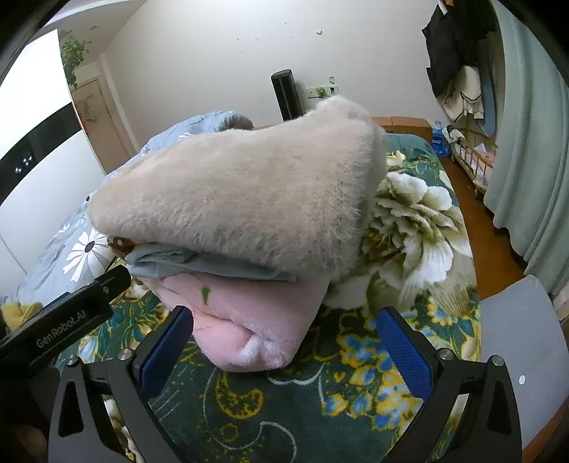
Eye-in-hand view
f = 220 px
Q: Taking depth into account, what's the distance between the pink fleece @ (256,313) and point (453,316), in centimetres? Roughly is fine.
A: Best guess: 18 centimetres.
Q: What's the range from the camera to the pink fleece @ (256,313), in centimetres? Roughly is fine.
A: Maybe 16 centimetres.
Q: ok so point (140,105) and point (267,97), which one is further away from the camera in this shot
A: It would be point (140,105).
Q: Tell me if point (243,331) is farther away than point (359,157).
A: Yes
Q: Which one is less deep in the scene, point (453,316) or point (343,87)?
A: Looks like point (453,316).
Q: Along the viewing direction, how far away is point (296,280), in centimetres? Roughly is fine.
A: 17 centimetres.
